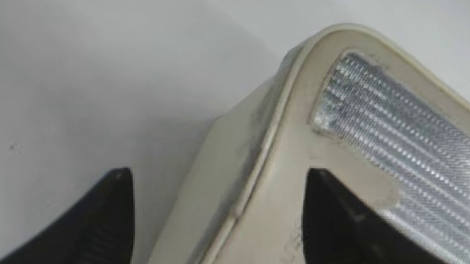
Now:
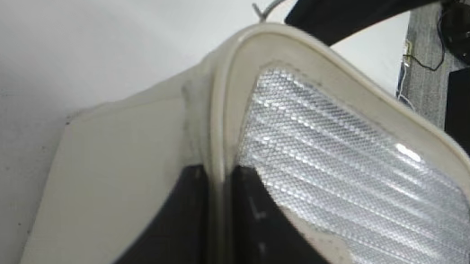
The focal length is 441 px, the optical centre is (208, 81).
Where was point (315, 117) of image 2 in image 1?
[385, 93]
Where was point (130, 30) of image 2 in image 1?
[274, 59]
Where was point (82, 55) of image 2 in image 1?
[236, 71]
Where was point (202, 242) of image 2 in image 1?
on the gripper
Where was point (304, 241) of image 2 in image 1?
on the gripper
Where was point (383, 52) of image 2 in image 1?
out of view
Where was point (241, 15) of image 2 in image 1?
hidden
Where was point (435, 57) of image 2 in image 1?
out of view
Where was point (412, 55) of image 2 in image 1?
out of view
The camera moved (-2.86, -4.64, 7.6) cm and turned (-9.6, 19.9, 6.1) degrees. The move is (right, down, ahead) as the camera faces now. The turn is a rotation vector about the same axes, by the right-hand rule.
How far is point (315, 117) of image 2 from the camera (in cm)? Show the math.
In image 1: (385, 93)
Lens distortion: small
Without the rotation = (385, 93) rotated by (9.6, -19.9, -6.1) degrees = (221, 10)
Shift in y = 10 − 117 = -107 px
Pixels from centre = 10 − 81 = -71 px
Depth = (focal length × move down − pixels from centre × move ahead) / shift = (441 × (-4.64) − (-71) × 7.6) / (-107) = (-2046.24 − (-539.6)) / (-107) = -1506.64 / (-107) = 14.1 cm
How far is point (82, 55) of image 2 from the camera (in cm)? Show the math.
In image 1: (236, 71)
Lens distortion: small
Without the rotation = (236, 71) rotated by (9.6, -19.9, -6.1) degrees = (73, -1)
Shift in y = -1 − 55 = -56 px
Pixels from centre = -1 − 81 = -82 px
Depth = (focal length × move down − pixels from centre × move ahead) / shift = (441 × (-4.64) − (-82) × 7.6) / (-56) = (-2046.24 − (-623.2)) / (-56) = -1423.04 / (-56) = 25.4 cm
